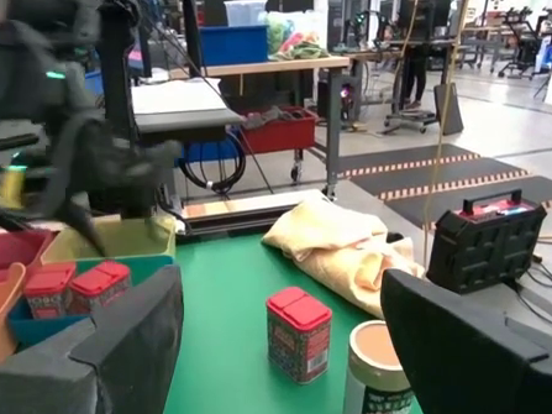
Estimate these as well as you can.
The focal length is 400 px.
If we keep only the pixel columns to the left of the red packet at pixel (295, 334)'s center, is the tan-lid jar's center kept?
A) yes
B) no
B
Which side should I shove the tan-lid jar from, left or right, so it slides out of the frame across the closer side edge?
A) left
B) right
A
